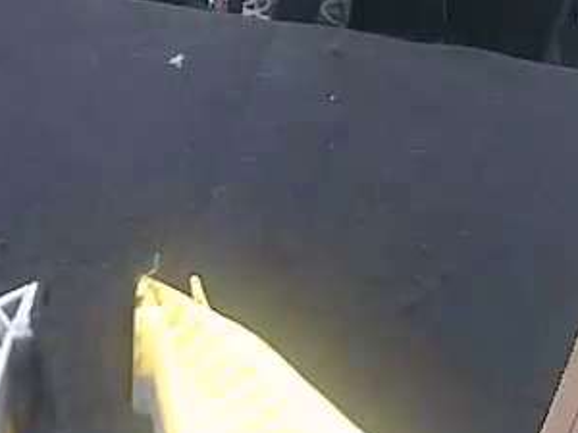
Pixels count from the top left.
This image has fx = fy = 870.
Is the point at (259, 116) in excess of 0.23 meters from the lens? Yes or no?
yes
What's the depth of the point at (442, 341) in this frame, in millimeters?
The camera is 294 millimeters from the point at (442, 341).
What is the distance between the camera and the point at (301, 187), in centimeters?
Its depth is about 34.4 centimeters.
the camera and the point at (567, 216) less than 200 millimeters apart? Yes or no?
no
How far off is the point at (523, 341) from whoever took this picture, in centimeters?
That's 29.8 centimeters.
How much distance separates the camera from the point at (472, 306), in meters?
Somewhere near 0.307 meters.
